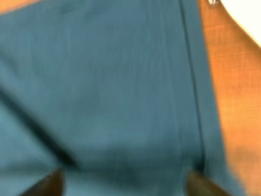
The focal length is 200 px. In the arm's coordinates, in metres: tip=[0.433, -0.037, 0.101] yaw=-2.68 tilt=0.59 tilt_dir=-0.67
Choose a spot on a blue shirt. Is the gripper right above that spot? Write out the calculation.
Blue shirt: pixel (87, 86)
Spot straight below the gripper: (159, 150)
Error right in the image ≈ -0.081 m
Error up in the image ≈ 0.067 m
Image right, in the arm's axes = (cos(yaw), sin(yaw)) = (cos(-2.68), sin(-2.68)) = (-0.895, -0.445)
Image up, in the arm's axes = (-sin(yaw), cos(yaw)) = (0.445, -0.895)
Move = error right × image right + error up × image up = -0.081 × (-0.895, -0.445) + 0.067 × (0.445, -0.895) = (0.102, -0.024) m
Target = tip + move = (0.433, -0.037) + (0.102, -0.024) = (0.535, -0.061) m
Distance to move = √(0.102² + (-0.024)²) = 0.105 m
Lined up (within 0.02 m)? 0.105 ≥ 0.02, so no
